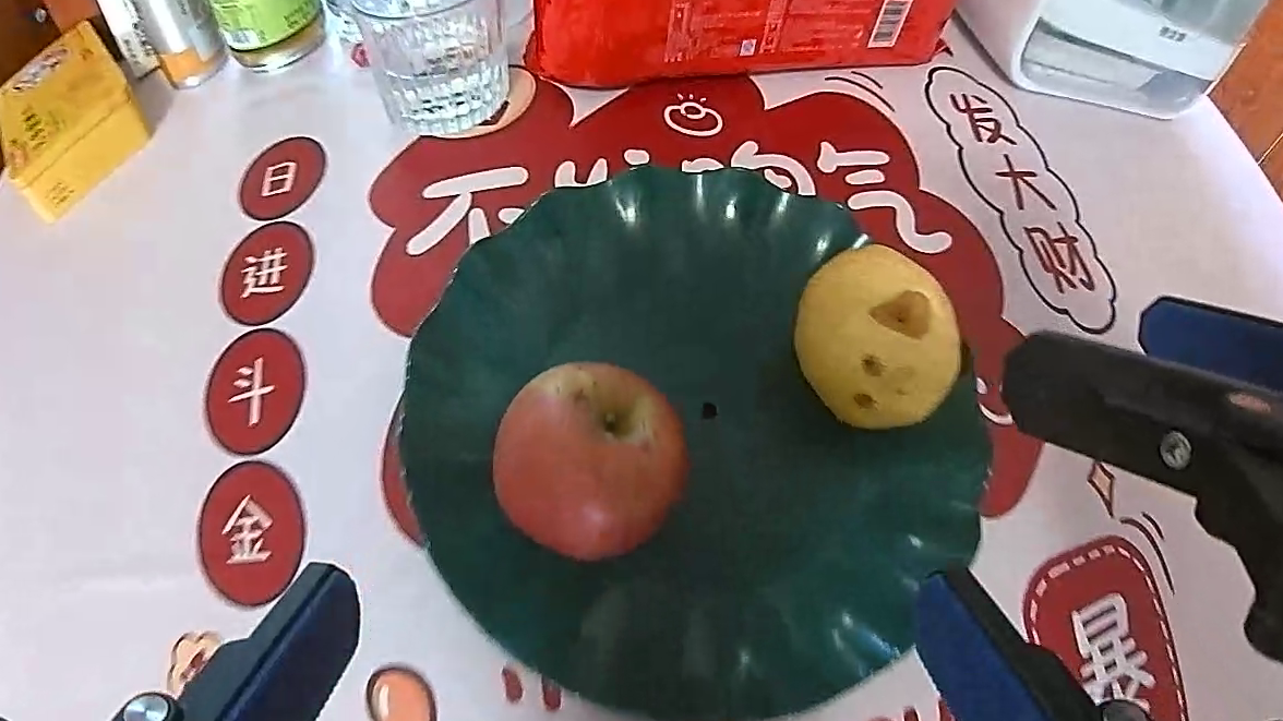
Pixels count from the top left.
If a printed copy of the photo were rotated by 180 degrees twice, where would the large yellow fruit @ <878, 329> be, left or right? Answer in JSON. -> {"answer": "right"}
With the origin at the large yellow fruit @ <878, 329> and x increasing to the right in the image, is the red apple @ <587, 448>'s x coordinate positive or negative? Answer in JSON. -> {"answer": "negative"}
